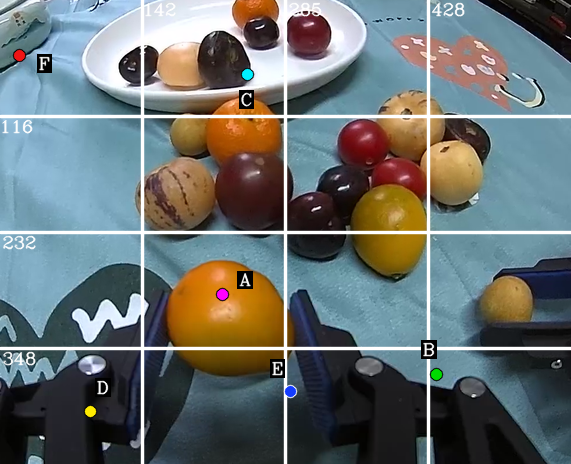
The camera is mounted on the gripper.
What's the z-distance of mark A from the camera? Approx. 101 mm.
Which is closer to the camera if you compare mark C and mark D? Mark D.
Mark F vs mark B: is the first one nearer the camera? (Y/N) N.
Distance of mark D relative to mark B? Approx. 137 mm.
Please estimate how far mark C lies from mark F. Approx. 323 mm.
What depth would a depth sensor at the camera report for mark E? Approx. 135 mm.
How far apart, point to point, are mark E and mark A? Approx. 61 mm.
